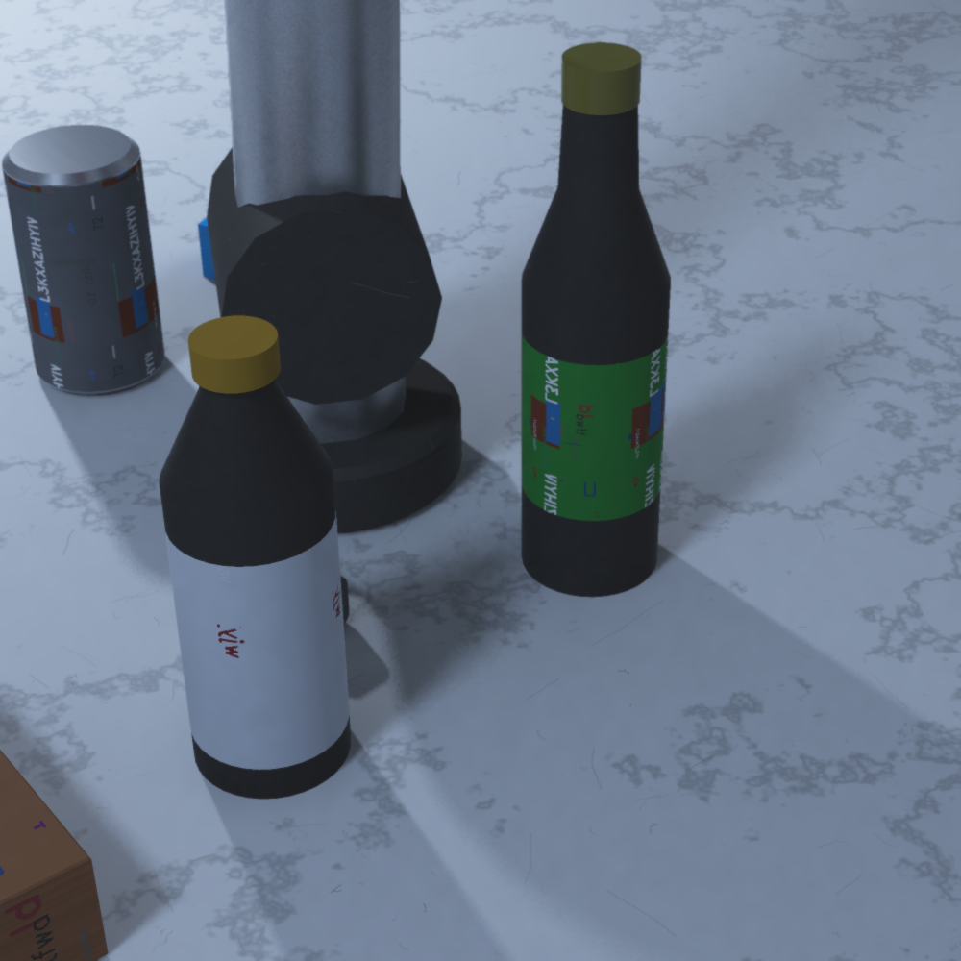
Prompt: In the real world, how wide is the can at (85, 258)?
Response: 65 mm

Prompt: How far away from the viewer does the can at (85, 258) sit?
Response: 906 mm

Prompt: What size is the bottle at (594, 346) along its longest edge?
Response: 235 mm

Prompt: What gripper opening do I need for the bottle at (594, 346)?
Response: 58 mm

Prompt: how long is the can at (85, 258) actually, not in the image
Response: 133 mm

